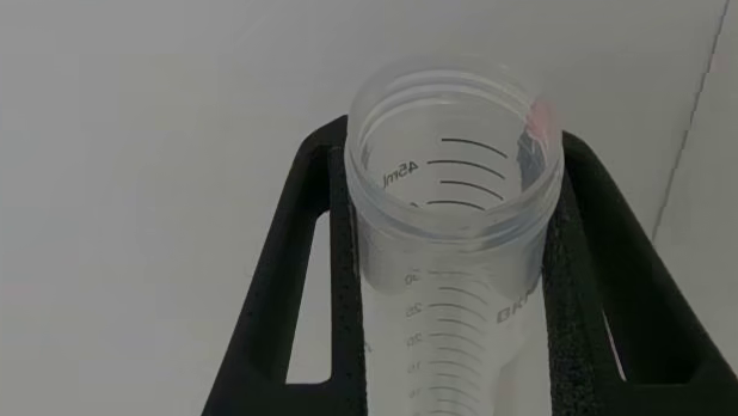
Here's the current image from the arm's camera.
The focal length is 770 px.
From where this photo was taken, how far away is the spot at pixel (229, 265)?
Roughly 0.356 meters from the viewpoint.
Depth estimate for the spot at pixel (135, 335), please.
I'd say 0.340 meters.
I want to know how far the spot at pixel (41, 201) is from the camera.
Its depth is about 0.317 meters.
